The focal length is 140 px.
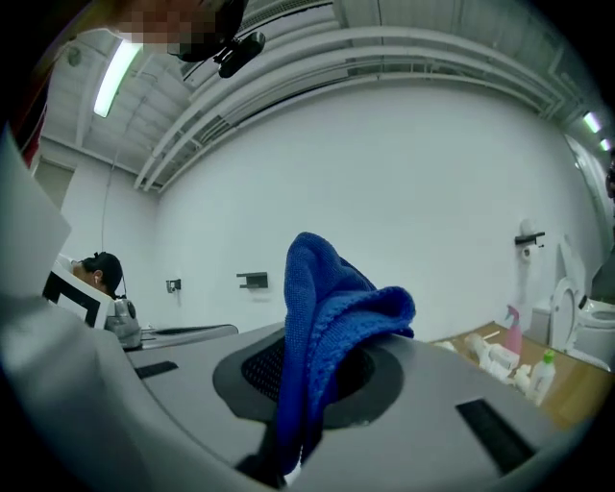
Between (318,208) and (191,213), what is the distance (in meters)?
1.503

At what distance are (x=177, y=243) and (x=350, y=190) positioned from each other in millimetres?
1997

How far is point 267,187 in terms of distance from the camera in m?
1.007

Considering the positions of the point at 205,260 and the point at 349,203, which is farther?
the point at 205,260

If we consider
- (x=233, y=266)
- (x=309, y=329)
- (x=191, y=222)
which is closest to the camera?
(x=309, y=329)

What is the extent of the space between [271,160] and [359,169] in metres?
0.700

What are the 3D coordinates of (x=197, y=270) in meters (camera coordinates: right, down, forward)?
(-1.106, 0.220, 1.185)

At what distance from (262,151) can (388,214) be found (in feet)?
3.749

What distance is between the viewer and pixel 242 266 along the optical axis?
3.238 ft

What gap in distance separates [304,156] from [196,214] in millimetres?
1284

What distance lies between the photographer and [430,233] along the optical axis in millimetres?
637

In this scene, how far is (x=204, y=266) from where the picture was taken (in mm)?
1149

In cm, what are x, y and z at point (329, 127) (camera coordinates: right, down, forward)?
(13.8, -92.6, 91.5)

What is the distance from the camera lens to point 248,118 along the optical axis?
112.6 centimetres

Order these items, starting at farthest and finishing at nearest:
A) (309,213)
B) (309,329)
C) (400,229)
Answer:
(309,213), (400,229), (309,329)

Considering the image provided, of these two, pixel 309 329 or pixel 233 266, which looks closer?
pixel 309 329

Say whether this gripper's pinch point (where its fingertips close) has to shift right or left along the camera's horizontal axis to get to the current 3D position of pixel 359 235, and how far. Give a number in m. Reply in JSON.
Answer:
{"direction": "right", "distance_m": 0.271}

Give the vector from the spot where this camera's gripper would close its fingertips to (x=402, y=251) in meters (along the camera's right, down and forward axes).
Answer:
(0.479, -0.035, 0.571)

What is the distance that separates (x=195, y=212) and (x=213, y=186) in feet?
1.204

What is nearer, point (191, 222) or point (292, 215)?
point (292, 215)

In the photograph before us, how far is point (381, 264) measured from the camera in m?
0.705

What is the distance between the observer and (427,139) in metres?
0.672

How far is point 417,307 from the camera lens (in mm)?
611

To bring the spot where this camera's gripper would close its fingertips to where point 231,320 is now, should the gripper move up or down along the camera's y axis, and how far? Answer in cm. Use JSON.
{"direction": "down", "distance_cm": 51.6}

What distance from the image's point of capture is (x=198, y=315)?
3.692ft

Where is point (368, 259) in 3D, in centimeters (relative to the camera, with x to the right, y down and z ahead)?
(30.2, 6.4, 72.8)

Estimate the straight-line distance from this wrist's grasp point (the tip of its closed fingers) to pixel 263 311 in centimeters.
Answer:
92.1
